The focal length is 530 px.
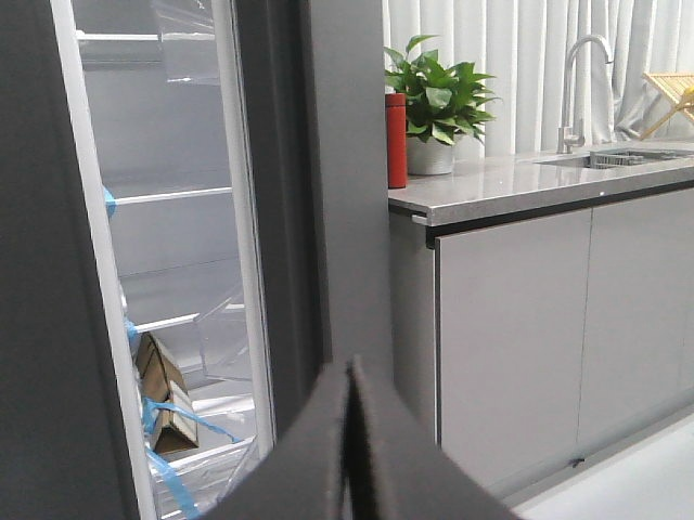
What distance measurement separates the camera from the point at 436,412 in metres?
1.27

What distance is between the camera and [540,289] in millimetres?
1379

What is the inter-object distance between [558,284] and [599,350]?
0.30m

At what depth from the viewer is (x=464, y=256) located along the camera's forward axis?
1.23 m

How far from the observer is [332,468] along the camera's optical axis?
0.07 m

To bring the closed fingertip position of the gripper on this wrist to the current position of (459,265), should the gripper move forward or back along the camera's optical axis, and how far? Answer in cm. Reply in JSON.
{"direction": "forward", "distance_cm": 110.6}

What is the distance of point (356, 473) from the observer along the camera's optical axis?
96mm

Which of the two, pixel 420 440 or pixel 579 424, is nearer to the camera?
pixel 420 440

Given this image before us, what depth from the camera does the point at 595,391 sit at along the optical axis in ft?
5.19

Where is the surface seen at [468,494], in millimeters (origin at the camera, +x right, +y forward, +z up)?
(15, 67, -31)

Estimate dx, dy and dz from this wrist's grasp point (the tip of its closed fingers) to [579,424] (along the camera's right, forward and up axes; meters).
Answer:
(0.671, 1.457, -0.484)

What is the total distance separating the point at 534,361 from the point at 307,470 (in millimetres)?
1464

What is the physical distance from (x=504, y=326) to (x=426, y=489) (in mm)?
1338

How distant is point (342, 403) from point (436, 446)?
20mm

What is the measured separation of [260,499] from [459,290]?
1202 millimetres

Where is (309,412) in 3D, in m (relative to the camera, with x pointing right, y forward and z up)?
(-0.007, 0.089, -0.027)

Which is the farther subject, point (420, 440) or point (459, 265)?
point (459, 265)

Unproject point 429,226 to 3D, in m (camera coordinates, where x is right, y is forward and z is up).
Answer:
(0.173, 1.169, 0.048)

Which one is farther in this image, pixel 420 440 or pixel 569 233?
pixel 569 233

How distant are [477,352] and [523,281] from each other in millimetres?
216

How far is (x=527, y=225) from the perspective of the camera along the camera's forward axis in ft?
4.30

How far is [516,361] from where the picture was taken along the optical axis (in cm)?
138.8

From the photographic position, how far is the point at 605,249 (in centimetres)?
147.0

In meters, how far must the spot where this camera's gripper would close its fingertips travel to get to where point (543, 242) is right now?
1.33
